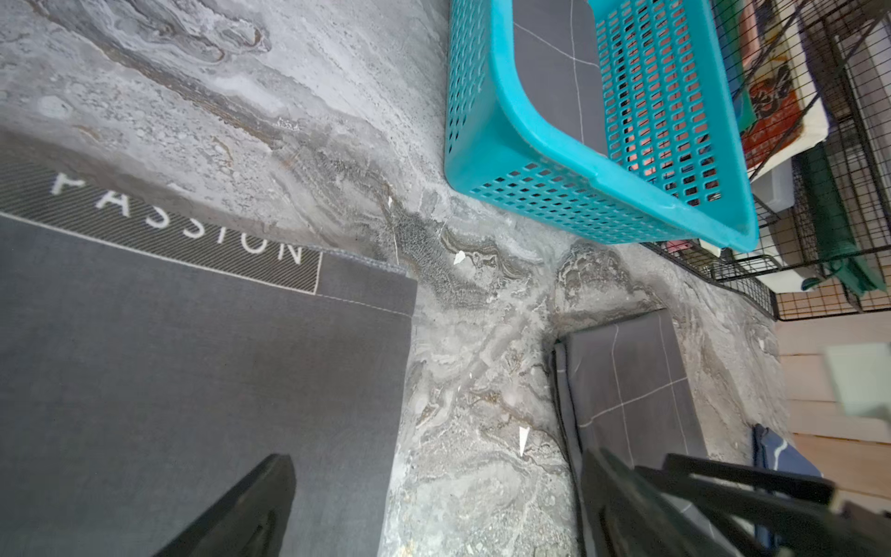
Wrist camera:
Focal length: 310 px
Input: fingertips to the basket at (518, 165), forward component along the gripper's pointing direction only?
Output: approx. 12.1 cm
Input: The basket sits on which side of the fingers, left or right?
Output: right
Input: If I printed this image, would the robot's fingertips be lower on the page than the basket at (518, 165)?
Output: yes
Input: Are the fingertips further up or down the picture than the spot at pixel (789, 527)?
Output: up
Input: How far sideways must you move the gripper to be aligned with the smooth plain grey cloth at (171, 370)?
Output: 11.1 cm left
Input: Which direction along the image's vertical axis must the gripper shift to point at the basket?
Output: up
